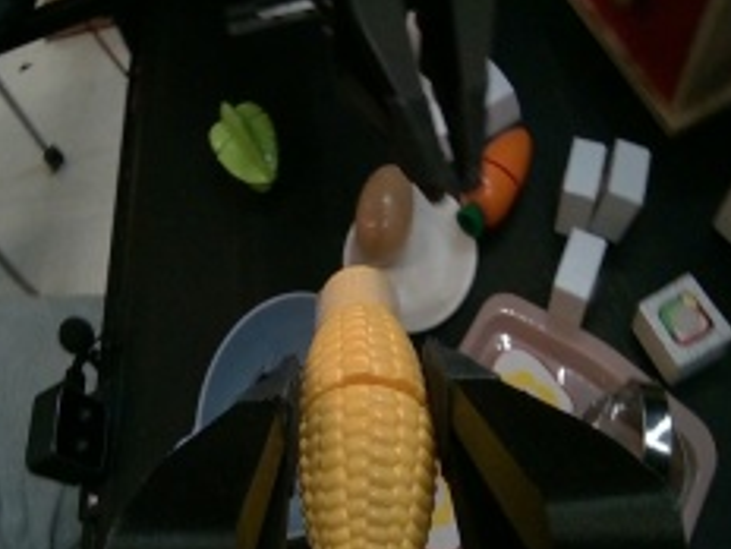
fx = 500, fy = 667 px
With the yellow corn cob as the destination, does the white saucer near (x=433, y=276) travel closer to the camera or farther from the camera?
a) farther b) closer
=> b
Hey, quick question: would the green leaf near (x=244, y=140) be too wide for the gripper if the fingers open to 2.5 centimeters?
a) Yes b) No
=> a
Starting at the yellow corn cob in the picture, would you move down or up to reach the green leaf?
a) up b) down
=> a
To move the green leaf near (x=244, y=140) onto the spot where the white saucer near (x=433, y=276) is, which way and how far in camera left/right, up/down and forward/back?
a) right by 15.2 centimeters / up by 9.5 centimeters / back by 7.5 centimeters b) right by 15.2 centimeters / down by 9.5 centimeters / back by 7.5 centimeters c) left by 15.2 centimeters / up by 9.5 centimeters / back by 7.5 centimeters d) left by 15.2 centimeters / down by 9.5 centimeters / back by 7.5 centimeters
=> b
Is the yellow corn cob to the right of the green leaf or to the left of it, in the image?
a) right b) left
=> a
